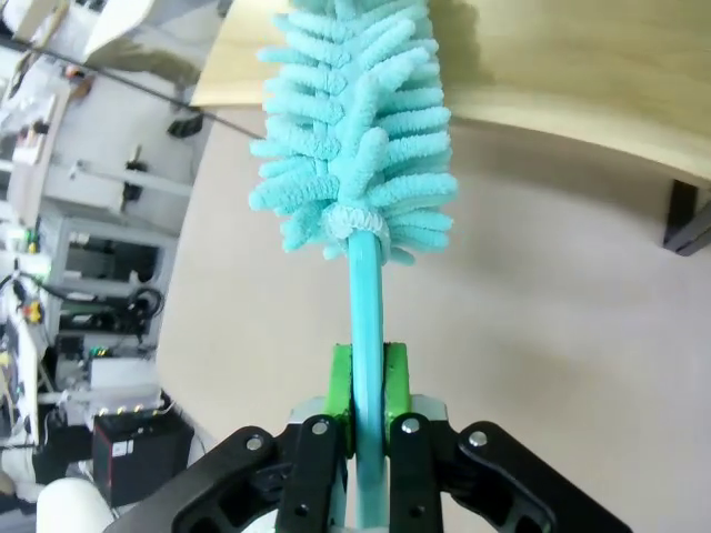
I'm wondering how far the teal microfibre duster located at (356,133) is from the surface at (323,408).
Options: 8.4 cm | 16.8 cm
8.4 cm
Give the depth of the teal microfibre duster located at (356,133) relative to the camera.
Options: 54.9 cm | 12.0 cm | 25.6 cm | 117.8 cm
12.0 cm
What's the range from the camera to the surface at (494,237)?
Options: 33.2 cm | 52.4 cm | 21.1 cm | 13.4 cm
33.2 cm
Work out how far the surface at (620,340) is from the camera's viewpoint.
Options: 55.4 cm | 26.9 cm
26.9 cm
